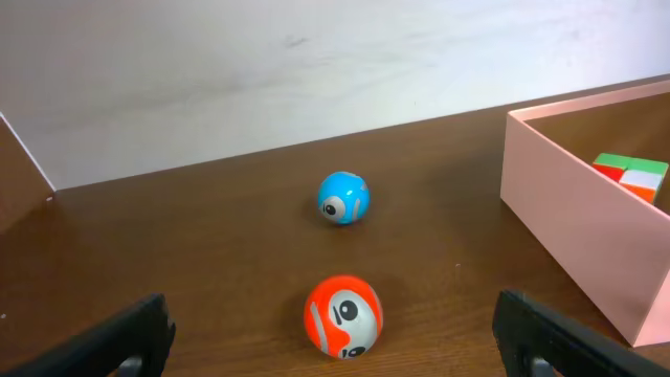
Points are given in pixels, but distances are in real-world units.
Question: distance from pixel [229, 69] to pixel [41, 284]? Tell me briefly.
Answer: Estimated: 39.1 centimetres.

Question: Camera-to-pixel [41, 284] range? Tell me briefly.
Answer: Maybe 40.4 centimetres.

Question: Need depth of pixel [418, 192] from the camera. Tell me briefly.
Answer: About 42.4 centimetres.

